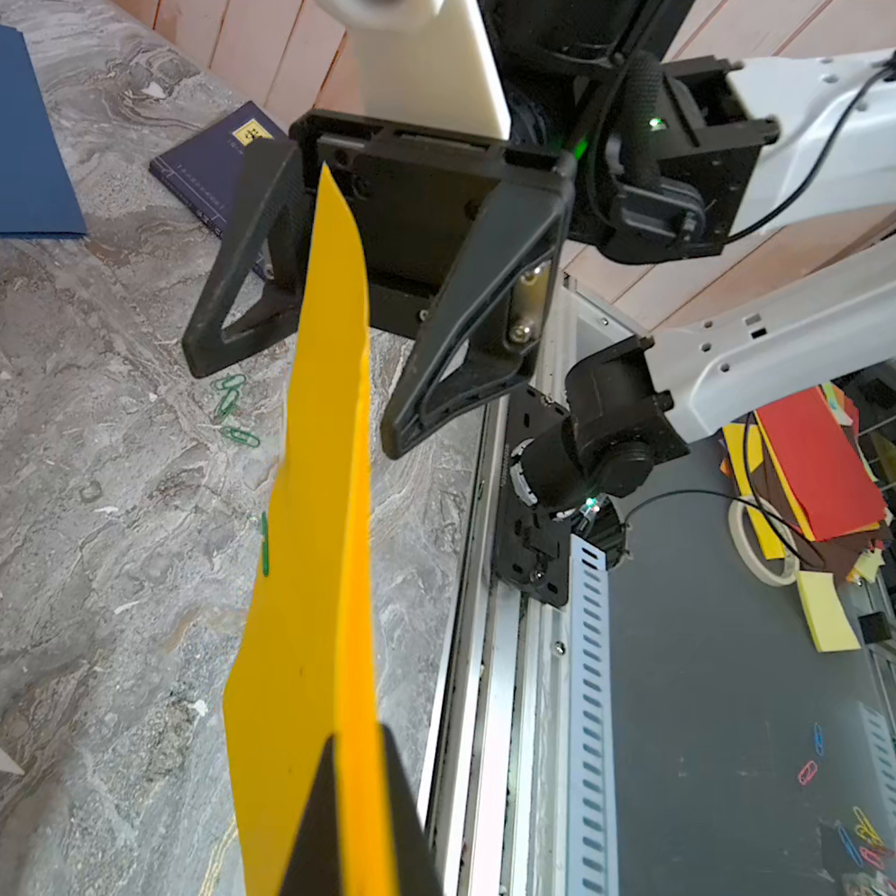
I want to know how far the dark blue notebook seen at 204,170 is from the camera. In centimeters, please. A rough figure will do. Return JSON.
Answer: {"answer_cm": 51}
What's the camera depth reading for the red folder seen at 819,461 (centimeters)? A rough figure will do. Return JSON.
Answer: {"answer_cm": 74}
